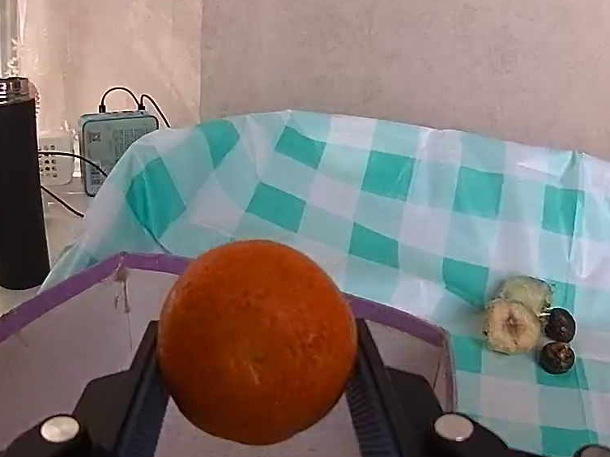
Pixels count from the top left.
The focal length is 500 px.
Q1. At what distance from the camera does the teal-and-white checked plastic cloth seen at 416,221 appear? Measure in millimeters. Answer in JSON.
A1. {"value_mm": 569}

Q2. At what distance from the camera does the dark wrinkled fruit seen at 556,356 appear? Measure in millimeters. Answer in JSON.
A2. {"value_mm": 402}

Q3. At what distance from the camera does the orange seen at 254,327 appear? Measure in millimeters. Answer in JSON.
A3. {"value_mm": 94}

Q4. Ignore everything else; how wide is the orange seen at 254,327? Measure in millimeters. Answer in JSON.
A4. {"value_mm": 41}

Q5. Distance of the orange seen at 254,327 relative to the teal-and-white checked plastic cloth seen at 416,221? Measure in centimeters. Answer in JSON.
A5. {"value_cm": 51.0}

